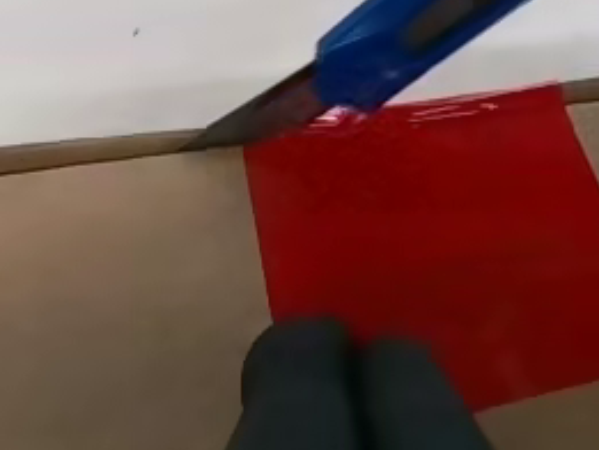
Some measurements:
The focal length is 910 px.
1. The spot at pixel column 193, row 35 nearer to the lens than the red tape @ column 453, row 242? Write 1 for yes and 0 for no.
0
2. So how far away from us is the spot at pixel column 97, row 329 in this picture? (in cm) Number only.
11.6
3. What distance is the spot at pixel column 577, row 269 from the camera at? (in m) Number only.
0.120
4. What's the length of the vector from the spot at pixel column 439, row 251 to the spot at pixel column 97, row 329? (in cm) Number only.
4.7
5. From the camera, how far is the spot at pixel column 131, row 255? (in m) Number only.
0.124
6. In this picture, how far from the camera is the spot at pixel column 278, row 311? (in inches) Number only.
4.6
